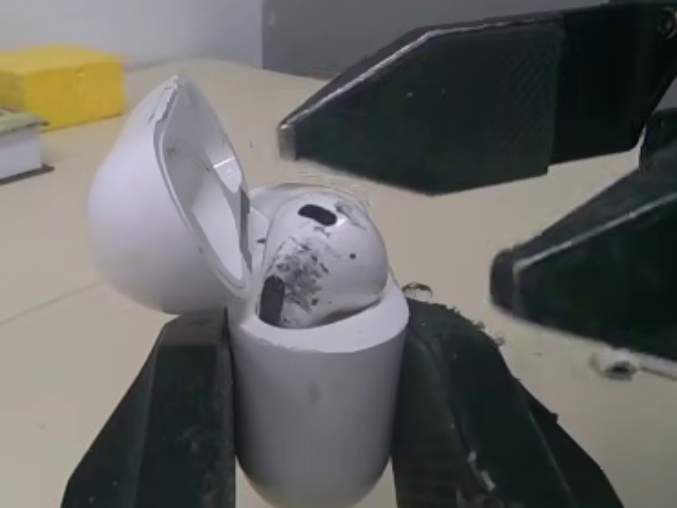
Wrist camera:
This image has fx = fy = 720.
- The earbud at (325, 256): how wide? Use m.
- Roughly 0.014 m.
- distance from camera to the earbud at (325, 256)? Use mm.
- Its depth is about 79 mm.
